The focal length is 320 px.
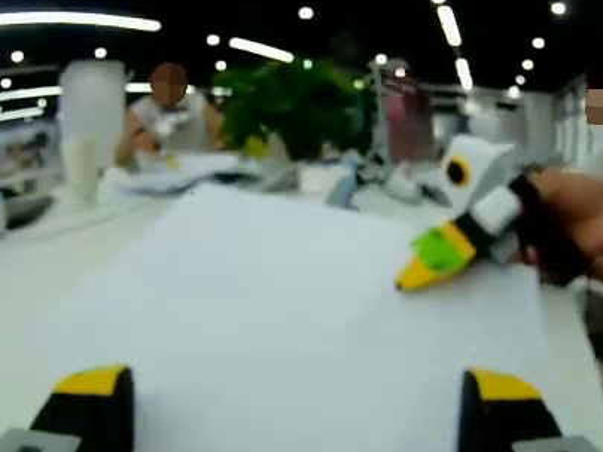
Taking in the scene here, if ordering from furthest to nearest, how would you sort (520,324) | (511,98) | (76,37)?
(511,98) > (76,37) > (520,324)

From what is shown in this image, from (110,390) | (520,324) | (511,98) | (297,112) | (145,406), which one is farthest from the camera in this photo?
(511,98)

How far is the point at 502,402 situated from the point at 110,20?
4543 mm

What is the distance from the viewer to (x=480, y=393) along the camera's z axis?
3.06 inches

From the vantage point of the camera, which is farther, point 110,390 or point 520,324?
point 520,324

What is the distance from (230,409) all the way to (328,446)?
4.0 cm

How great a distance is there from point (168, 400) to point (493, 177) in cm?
26.5

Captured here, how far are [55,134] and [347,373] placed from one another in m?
5.654

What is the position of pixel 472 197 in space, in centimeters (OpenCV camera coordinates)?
(14.5, -2.5, 24.2)

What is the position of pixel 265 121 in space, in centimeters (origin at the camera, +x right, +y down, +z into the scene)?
(-6.6, -19.1, 55.8)

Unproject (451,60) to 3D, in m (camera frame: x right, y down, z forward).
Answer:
(2.634, -2.933, 4.611)

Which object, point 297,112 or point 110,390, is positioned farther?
point 297,112

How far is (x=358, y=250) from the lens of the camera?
22.3cm

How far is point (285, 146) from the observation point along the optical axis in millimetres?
581

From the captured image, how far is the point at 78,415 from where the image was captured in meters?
0.062

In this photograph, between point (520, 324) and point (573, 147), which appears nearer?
point (520, 324)

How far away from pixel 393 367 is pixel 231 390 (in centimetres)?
7.0

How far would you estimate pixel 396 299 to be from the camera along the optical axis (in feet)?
0.577

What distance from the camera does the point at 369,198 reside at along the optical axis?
534 millimetres

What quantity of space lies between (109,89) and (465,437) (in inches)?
218.83

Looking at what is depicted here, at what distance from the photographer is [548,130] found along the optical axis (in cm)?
441.9

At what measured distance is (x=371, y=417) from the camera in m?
0.102

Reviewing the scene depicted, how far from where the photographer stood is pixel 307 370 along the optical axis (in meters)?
0.127
